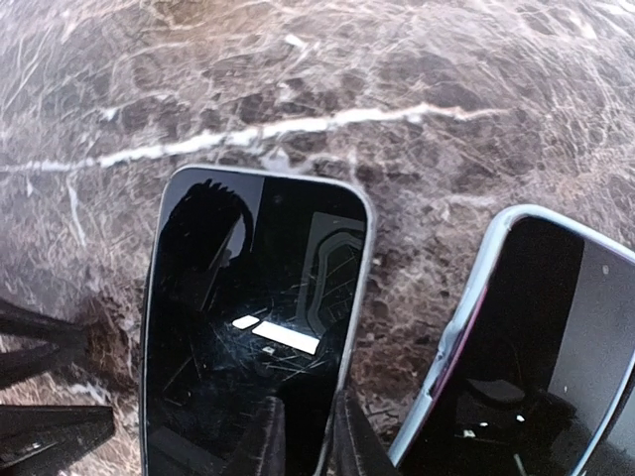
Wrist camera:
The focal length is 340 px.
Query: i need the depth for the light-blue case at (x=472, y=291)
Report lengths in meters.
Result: 0.094
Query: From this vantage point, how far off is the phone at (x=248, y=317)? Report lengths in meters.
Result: 0.111
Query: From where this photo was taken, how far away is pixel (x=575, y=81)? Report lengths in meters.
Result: 0.100
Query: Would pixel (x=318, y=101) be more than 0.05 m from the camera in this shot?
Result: yes
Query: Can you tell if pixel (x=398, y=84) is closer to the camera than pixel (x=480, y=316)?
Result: no
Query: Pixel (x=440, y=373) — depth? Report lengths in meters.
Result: 0.095
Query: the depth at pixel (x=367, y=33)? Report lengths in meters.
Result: 0.117
